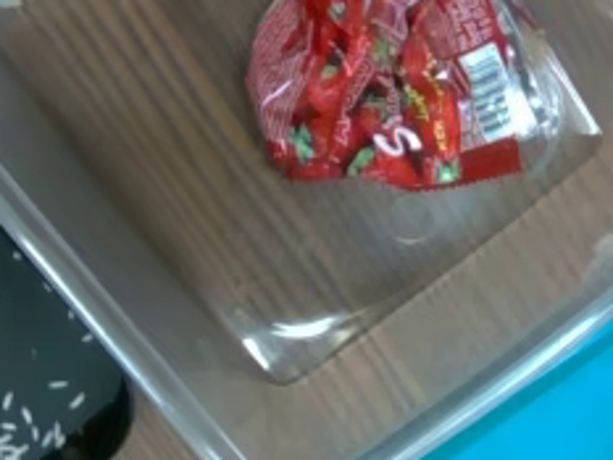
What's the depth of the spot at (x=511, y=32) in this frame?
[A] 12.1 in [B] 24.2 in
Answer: [A]
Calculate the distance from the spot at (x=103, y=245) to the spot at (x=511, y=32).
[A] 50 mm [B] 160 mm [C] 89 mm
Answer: [B]
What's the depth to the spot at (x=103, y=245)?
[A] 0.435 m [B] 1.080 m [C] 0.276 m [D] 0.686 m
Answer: [C]
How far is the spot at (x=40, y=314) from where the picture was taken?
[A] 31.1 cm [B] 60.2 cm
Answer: [A]
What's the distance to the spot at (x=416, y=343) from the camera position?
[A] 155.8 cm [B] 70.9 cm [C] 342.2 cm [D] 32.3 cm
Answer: [D]
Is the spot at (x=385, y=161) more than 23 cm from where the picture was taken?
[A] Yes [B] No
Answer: [A]
